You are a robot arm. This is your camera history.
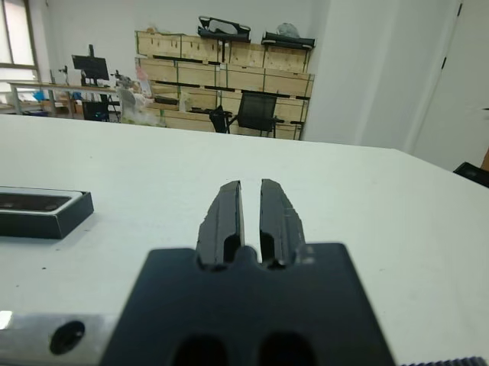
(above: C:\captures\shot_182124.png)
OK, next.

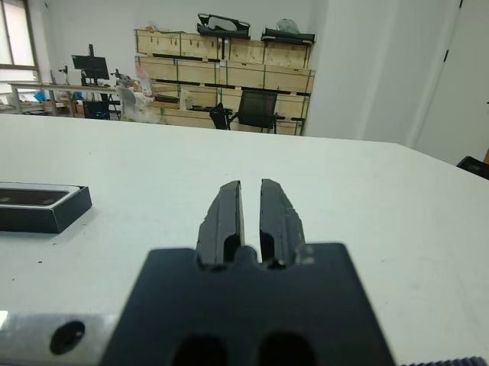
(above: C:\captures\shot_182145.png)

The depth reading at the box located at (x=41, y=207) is 17 centimetres.
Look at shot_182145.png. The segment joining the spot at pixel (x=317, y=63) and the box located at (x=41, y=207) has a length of 300 centimetres.
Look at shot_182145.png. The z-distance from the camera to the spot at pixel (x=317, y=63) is 259 centimetres.
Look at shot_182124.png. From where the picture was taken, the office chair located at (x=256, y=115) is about 262 centimetres away.
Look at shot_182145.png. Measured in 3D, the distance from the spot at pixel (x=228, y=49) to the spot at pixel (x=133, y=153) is 281 centimetres.
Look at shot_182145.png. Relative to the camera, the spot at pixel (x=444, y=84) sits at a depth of 228 centimetres.
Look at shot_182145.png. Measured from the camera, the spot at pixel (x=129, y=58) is 322 centimetres away.
